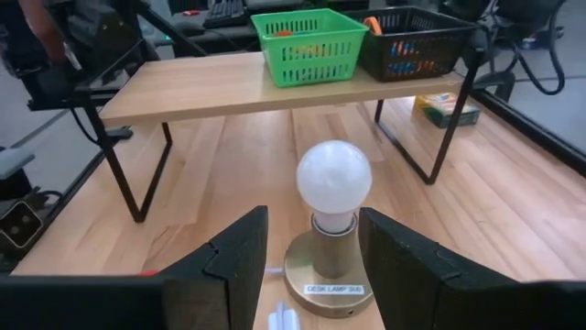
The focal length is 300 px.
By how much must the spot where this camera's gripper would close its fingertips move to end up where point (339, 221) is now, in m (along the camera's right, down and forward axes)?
(0.028, 0.025, 0.129)

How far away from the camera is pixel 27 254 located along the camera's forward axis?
34.9cm

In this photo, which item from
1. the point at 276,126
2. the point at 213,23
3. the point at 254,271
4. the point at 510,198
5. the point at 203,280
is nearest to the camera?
the point at 203,280

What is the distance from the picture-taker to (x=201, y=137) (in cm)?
55.9

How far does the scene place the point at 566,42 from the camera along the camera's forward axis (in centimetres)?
364.5

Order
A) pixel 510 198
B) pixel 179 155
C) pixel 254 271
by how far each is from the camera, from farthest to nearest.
pixel 179 155 > pixel 510 198 > pixel 254 271

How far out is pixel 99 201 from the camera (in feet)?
1.38

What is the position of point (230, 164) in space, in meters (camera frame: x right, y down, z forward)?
(-0.098, -0.004, 0.480)

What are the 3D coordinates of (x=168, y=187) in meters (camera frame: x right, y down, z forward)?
(-0.183, 0.030, 0.439)

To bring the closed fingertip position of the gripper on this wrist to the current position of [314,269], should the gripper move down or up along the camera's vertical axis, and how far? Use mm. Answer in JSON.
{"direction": "down", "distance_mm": 82}

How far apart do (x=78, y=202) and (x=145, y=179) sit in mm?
93

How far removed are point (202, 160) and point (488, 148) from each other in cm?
46.6

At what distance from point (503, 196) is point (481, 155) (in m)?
0.10

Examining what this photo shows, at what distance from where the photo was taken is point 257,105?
0.32 meters

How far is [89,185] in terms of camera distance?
453 mm

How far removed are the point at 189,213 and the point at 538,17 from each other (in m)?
0.57

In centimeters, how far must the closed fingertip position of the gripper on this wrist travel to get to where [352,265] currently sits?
20.3

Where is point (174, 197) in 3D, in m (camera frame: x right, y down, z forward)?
(-0.166, 0.043, 0.421)

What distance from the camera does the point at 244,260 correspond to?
7.1cm

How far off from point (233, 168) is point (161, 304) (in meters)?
0.44

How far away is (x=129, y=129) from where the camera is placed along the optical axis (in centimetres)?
58.9

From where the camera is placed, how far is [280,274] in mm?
310

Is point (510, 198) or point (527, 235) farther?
point (510, 198)

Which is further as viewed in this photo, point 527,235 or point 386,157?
point 386,157

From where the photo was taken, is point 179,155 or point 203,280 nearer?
point 203,280

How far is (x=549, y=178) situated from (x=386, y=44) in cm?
31.2

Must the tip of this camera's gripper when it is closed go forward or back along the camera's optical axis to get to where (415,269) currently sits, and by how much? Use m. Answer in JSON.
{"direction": "back", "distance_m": 0.040}
